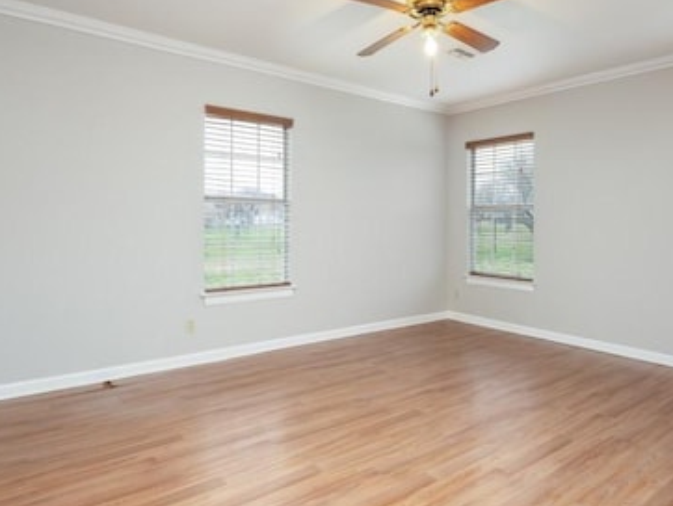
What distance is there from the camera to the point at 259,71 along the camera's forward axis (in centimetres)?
462

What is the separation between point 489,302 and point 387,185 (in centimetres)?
185

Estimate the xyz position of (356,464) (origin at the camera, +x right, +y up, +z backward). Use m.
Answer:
(0.11, -1.10, -2.69)

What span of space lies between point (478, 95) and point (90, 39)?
4024 mm

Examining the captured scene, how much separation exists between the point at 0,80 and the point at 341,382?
10.8ft

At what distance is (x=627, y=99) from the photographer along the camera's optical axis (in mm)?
4565

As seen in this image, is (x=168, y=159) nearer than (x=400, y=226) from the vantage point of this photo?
Yes

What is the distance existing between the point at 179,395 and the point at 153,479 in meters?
1.16

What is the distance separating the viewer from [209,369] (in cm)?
430

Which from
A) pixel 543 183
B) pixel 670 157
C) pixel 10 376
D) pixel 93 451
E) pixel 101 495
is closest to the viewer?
pixel 101 495

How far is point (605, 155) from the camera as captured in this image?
476 cm

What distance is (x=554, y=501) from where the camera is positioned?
7.65 ft

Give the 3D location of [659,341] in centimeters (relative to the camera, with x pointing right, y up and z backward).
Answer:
(293, -78, -449)

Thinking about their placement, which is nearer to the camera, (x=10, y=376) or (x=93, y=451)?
(x=93, y=451)

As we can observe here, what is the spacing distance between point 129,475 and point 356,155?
3811 mm

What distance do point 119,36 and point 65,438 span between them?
291 centimetres

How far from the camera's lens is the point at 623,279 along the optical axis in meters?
4.69

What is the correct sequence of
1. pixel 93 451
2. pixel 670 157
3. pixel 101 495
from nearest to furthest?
pixel 101 495, pixel 93 451, pixel 670 157

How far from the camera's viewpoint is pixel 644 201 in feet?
14.8

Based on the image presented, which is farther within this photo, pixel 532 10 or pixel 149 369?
pixel 149 369

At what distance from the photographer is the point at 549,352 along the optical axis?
4.82 meters

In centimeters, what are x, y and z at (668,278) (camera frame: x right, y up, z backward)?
(298, -21, -440)

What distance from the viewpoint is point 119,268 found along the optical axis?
399 centimetres
